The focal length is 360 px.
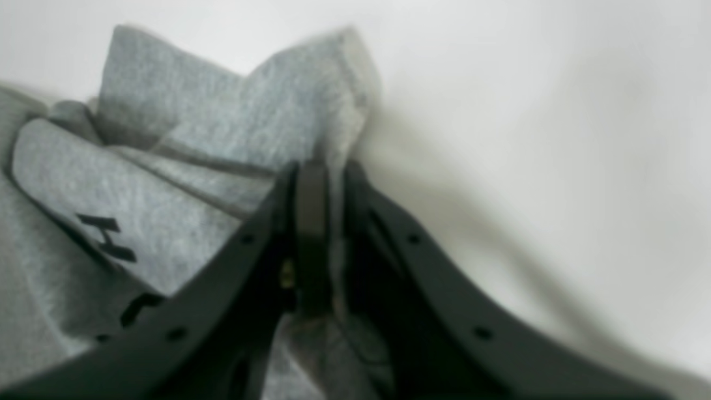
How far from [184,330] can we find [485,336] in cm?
5.0

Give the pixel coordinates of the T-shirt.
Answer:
(208, 133)

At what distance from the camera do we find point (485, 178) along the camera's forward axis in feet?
0.446

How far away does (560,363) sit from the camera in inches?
2.15

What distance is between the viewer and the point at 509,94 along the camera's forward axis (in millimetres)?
133

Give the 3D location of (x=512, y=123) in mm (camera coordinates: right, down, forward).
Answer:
(56, -28, 133)

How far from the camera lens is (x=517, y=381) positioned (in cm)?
5.0

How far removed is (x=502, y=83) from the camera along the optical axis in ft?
0.441

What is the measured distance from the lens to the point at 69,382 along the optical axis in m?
0.045

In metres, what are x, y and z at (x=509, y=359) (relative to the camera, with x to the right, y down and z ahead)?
(0.023, 0.024, 0.054)

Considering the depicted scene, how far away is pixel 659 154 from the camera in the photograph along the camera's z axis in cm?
11.7

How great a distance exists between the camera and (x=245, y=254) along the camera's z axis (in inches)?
3.04
